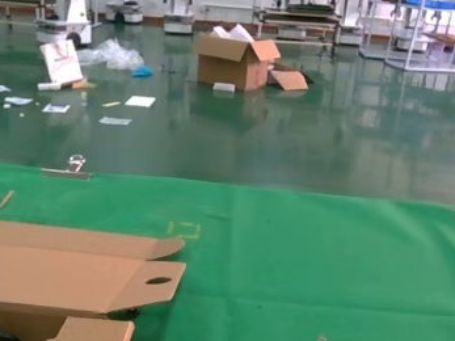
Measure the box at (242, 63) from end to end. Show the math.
Actual span ≈ 56.8 cm
Edge pixels: (198, 60), (269, 66)
Apparent span = √((269 - 198)² + (66 - 60)²) = 71 px
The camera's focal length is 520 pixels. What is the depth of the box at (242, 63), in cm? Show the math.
Depth = focal length × actual span / apparent span = 520 × 56.8 / 71 = 416.0 cm
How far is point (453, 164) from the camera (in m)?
3.01
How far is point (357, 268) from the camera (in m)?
0.57
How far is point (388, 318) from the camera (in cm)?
49.7
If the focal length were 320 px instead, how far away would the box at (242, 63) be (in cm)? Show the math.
Depth = focal length × actual span / apparent span = 320 × 56.8 / 71 = 256.0 cm
